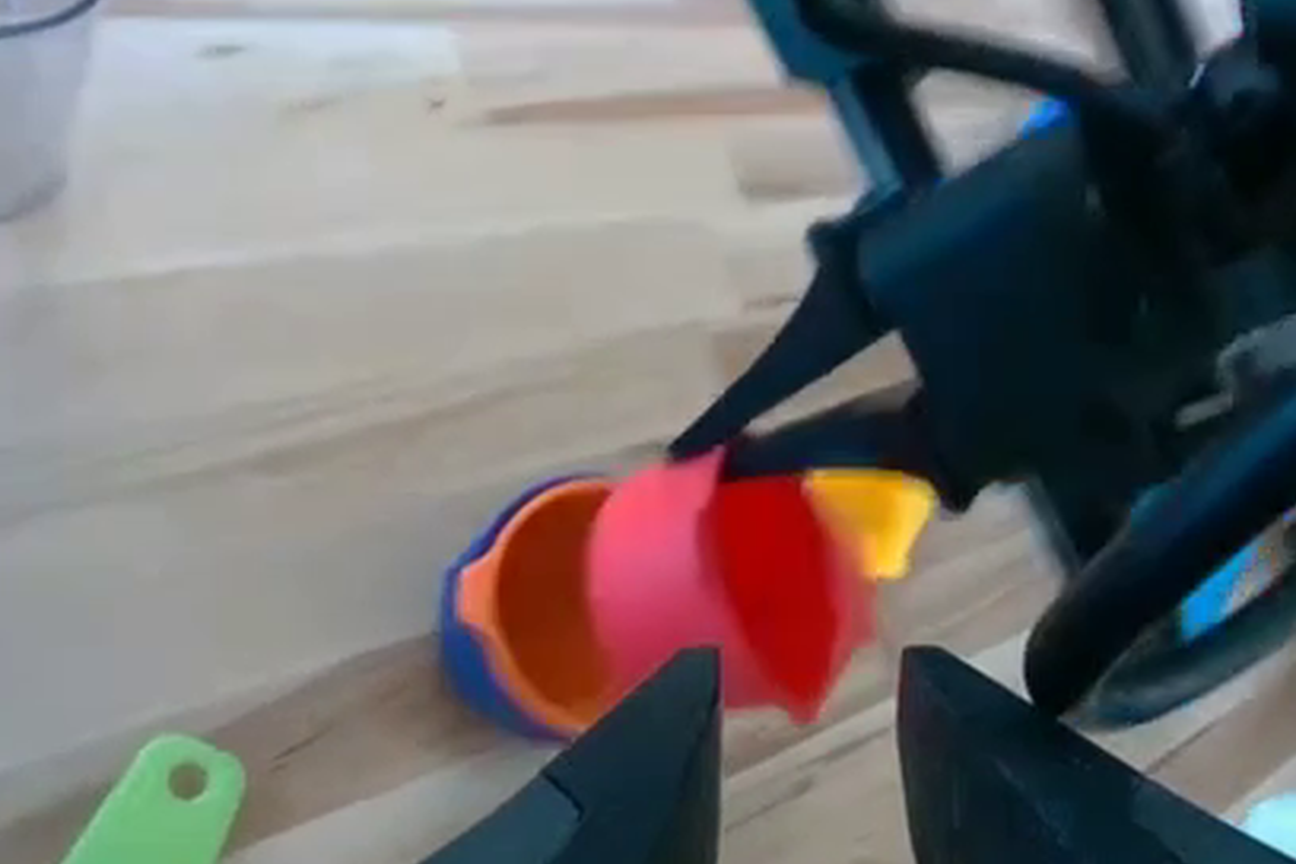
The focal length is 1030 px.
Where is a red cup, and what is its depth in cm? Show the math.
Position in the image: (729, 560)
Opposite edges: (590, 559), (869, 604)
Apparent size = sqrt((869 - 590)^2 + (604 - 559)^2) = 283 px
Physical size: about 8.1 cm
Depth = focal length * physical size / apparent size = 1030 * 8.1 / 283 = 29.5 cm
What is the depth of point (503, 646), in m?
0.305
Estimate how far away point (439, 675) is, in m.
0.343
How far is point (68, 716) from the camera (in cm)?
28.6
